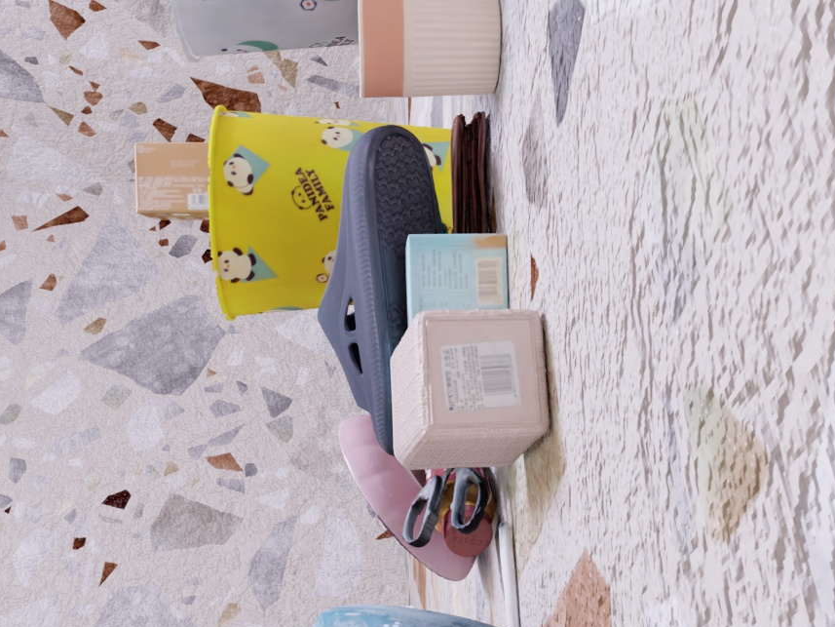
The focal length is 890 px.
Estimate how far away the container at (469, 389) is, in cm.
57.4
